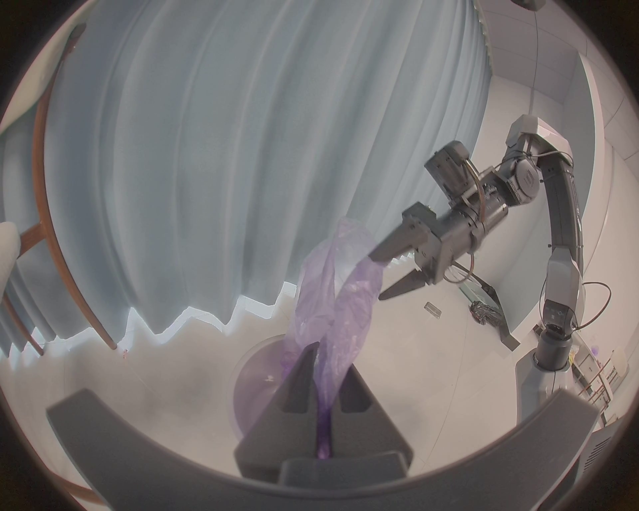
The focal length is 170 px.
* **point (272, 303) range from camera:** 603 mm
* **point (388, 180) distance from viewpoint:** 653 mm
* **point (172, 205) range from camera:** 307 mm
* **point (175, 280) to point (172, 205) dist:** 211 mm
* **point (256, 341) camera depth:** 496 mm
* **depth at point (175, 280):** 389 mm
